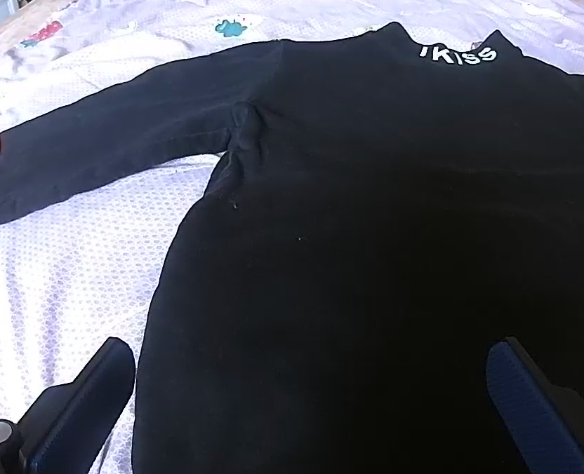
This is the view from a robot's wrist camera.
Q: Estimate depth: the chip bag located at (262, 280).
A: I can't tell, because I don't see any chip bag.
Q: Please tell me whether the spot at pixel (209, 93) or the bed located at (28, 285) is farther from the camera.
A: The spot at pixel (209, 93)
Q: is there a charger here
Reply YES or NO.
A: NO
